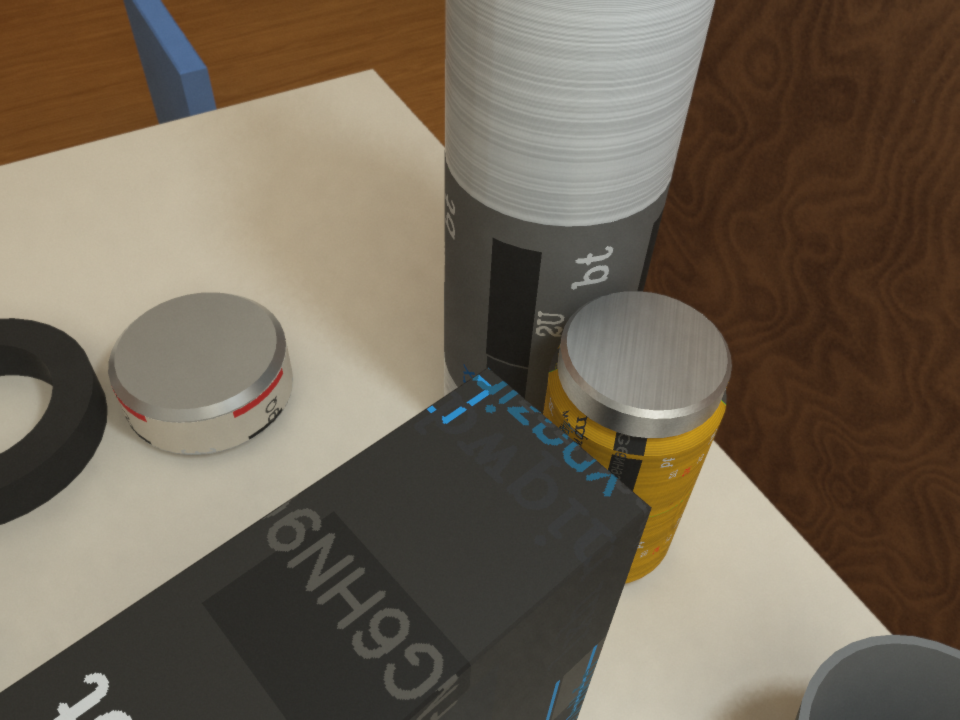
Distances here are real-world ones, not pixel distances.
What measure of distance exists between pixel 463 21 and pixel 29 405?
1.011 ft

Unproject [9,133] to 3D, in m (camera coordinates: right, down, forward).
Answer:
(-1.055, -0.508, 1.901)

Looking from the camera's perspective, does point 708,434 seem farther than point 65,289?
No

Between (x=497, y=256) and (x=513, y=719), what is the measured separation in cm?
16.0

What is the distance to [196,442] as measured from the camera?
40.3 cm

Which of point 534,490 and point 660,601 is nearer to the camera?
point 534,490

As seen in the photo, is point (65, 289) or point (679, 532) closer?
point (679, 532)

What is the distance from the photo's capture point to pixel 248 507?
0.40 meters

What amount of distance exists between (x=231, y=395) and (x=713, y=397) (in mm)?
223

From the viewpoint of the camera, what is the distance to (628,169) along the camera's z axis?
0.29 m

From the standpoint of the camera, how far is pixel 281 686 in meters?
0.18

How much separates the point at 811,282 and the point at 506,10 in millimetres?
497

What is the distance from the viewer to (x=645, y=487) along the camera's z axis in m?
0.31

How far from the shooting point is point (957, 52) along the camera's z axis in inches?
19.78

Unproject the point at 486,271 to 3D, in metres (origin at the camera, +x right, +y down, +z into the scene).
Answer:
(0.003, -0.034, 0.328)

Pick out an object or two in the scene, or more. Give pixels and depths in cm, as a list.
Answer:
- can [202, 373]: 40.4 cm

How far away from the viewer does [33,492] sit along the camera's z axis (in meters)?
0.39

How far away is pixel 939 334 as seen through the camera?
1.920 feet
